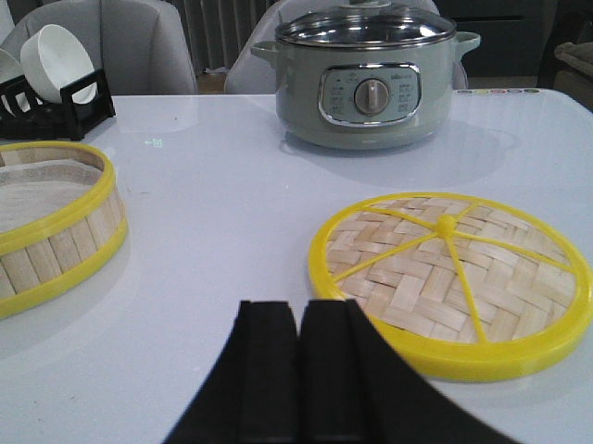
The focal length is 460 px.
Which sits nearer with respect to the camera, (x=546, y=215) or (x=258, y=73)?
(x=546, y=215)

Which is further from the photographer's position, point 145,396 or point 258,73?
point 258,73

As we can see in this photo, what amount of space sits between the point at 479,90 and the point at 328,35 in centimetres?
34.8

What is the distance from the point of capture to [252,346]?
9.4cm

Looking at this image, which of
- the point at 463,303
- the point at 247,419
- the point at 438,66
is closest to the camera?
the point at 247,419

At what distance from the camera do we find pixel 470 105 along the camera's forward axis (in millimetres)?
754

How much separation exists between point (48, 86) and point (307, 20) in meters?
0.382

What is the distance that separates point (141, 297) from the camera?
378mm

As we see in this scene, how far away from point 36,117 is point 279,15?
1.700 ft

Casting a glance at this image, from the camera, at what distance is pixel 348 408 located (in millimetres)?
77

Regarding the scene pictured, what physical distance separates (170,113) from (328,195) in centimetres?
39.9

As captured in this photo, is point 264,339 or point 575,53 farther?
point 575,53

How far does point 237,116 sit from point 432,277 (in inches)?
20.24

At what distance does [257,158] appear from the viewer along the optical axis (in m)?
0.610

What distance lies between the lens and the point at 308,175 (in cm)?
56.0

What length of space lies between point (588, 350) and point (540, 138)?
39.3 centimetres

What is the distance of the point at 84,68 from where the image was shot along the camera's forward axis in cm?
72.3

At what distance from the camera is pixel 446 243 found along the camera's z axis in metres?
0.356

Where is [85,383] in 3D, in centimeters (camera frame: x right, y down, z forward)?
(-13.8, 11.4, 30.5)

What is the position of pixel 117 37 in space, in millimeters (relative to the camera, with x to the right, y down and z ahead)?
(-377, -373, 984)

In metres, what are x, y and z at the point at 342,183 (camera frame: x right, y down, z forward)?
(0.058, -0.033, 0.537)

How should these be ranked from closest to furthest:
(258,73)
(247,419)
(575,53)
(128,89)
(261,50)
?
1. (247,419)
2. (261,50)
3. (258,73)
4. (128,89)
5. (575,53)

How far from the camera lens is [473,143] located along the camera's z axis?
2.033 feet
